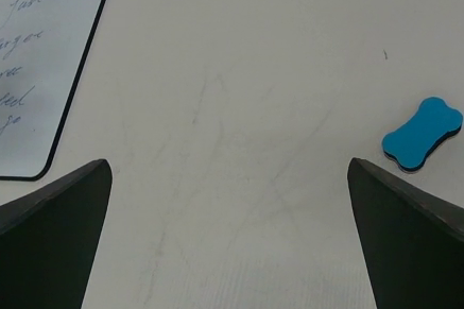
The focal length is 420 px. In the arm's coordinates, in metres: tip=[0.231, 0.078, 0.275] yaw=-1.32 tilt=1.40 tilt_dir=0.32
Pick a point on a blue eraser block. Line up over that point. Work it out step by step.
Blue eraser block: pixel (436, 121)
Going straight down, the gripper lands at: (338, 274)
Gap right in the image ≈ 0.107 m
Gap up in the image ≈ 0.126 m
Image right, in the arm's axes = (cos(yaw), sin(yaw)) = (cos(-1.32), sin(-1.32)) = (0.248, -0.969)
Image up, in the arm's axes = (-sin(yaw), cos(yaw)) = (0.969, 0.248)
Move = gap right × image right + gap up × image up = 0.107 × (0.248, -0.969) + 0.126 × (0.969, 0.248) = (0.149, -0.072) m
Goal = tip + move = (0.231, 0.078) + (0.149, -0.072) = (0.380, 0.006) m
Distance to move = √(0.149² + (-0.072)²) = 0.165 m
Lined up already (within 0.02 m)? 0.165 ≥ 0.02, so no
